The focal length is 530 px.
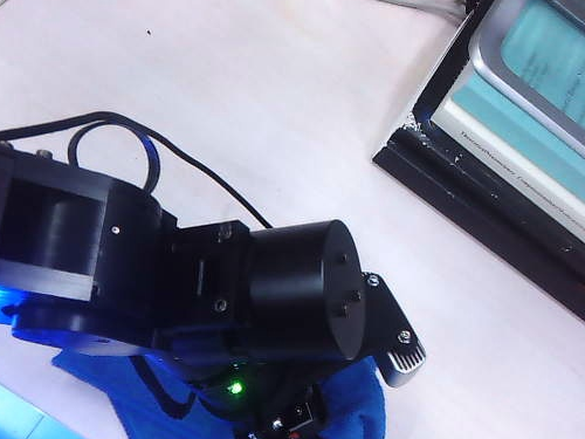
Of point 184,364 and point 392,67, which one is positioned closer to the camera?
point 184,364

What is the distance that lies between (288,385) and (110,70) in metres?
0.305

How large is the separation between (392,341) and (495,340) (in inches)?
8.51

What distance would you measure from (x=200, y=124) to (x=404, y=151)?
0.179 metres

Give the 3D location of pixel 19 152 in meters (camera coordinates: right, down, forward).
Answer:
(-0.094, -0.023, 0.186)

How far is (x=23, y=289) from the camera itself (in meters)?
0.173

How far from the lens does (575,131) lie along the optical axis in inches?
17.38

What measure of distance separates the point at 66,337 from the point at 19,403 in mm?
943

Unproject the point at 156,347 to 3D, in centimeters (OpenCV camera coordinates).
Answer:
(-5.6, 5.3, 21.8)

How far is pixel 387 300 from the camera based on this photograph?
0.324 m

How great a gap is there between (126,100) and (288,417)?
28.7cm

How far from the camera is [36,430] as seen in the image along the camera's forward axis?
0.970 meters

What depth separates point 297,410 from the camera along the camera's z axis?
11.98 inches

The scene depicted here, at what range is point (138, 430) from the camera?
1.159 feet

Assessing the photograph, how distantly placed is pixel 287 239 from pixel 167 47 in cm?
31.5

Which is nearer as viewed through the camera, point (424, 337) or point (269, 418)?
point (269, 418)

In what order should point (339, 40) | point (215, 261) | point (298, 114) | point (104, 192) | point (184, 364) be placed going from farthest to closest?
point (339, 40), point (298, 114), point (184, 364), point (215, 261), point (104, 192)

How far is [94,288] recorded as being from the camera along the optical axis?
0.615 ft

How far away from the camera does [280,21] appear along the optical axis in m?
0.520

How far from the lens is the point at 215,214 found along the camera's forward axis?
1.418 ft

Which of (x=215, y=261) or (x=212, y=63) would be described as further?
(x=212, y=63)

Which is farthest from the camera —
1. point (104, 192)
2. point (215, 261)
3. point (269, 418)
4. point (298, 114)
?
point (298, 114)

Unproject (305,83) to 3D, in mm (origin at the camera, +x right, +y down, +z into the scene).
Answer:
(13, -127, 505)
